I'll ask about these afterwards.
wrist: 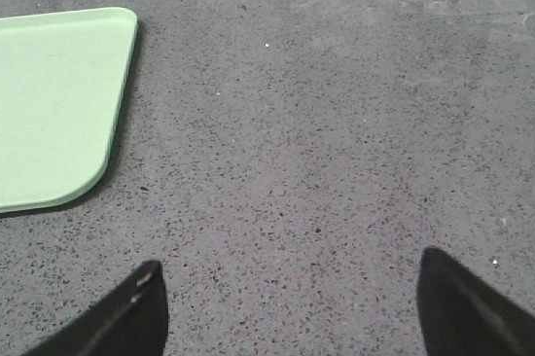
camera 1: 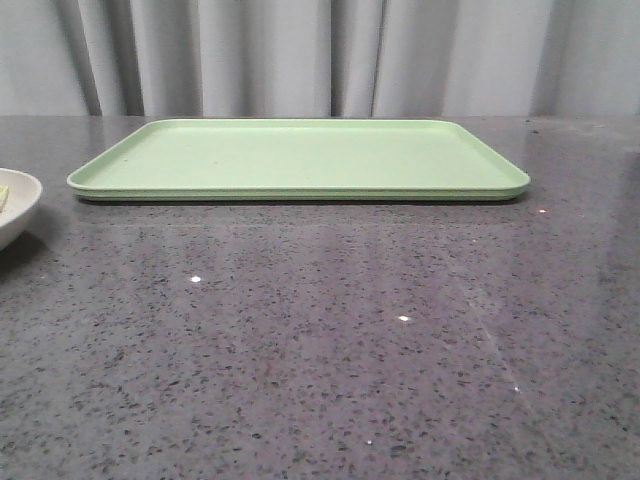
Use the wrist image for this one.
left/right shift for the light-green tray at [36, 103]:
left by 8 inches
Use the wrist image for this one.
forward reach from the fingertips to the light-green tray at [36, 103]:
12 inches
